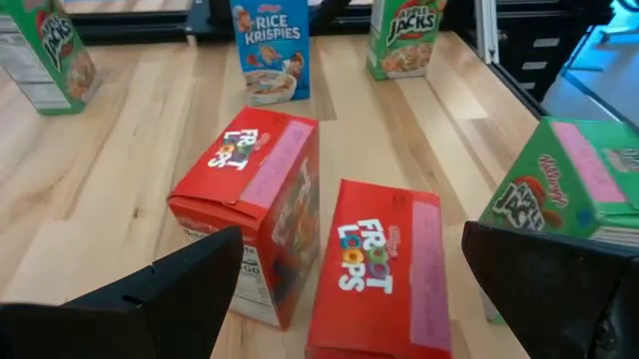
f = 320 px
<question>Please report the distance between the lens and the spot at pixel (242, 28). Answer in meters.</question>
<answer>0.314 meters.</answer>
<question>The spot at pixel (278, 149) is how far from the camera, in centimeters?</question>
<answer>14.9 centimeters.</answer>
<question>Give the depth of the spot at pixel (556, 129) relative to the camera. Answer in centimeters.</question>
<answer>16.8 centimeters.</answer>
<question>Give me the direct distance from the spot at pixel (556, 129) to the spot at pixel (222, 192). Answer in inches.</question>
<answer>6.7 inches.</answer>
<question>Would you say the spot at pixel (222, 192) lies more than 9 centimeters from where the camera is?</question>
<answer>Yes.</answer>
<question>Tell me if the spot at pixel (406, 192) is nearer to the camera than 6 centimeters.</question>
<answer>No.</answer>
